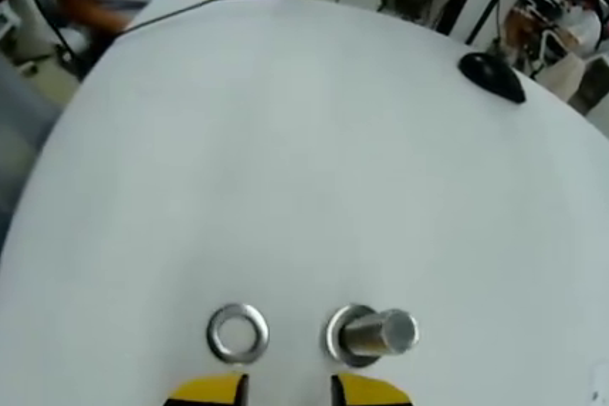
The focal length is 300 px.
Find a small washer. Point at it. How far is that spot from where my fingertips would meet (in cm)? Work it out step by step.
Where the fingertips would meet: pixel (288, 381), depth ≈ 12.5 cm
Small washer: pixel (236, 311), depth ≈ 16.9 cm
Forward = object depth − fingertip depth = 16.9 − 12.5 = 4.4 cm
Right of the fingertips ≈ -2.9 cm
Down from the fingertips ≈ -2.3 cm
Total distance = √(forward² + right² + down²) = √(4.4² + (-2.9)² + (-2.3)²) = 5.7 cm
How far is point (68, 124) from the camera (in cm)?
21.2
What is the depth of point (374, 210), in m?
0.20
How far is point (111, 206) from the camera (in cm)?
18.6
